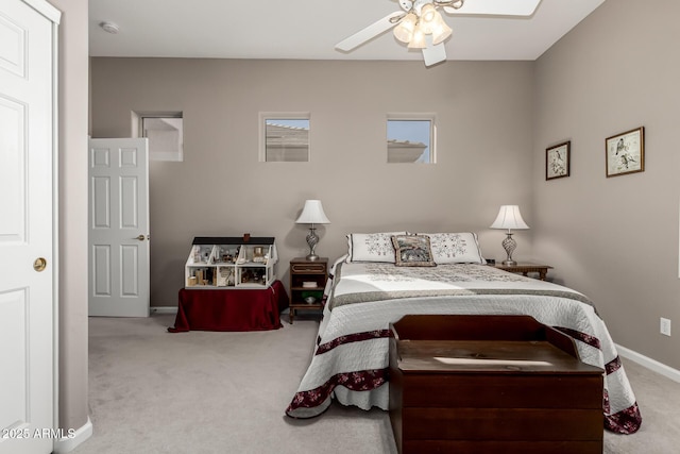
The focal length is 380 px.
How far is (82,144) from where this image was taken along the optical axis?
177 centimetres

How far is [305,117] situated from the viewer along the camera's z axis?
4289 mm

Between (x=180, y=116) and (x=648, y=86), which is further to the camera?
(x=180, y=116)

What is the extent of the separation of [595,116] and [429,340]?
8.76 ft

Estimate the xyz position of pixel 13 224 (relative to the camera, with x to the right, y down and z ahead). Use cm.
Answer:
(-128, -1, 147)

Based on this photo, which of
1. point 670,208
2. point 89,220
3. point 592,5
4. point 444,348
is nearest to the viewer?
point 444,348

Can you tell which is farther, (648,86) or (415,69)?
(415,69)

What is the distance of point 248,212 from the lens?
13.9 ft

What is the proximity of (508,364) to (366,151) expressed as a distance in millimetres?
3025

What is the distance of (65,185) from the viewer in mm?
1681

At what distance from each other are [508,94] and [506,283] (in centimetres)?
276

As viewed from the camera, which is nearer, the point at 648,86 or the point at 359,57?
the point at 648,86

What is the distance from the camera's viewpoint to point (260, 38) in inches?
147

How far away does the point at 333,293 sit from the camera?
2.40m

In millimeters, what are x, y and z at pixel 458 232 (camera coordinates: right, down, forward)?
(1343, 60, 4254)

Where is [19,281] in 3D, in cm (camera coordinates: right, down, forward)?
(-126, 21, 148)

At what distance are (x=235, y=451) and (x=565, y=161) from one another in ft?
12.1

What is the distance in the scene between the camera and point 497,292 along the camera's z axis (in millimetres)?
2139

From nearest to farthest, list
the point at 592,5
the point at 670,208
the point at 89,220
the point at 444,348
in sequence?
the point at 444,348, the point at 670,208, the point at 592,5, the point at 89,220

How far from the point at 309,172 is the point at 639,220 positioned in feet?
9.83

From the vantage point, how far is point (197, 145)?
4223 millimetres

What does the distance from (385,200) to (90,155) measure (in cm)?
318

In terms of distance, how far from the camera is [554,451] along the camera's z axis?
1.49 m
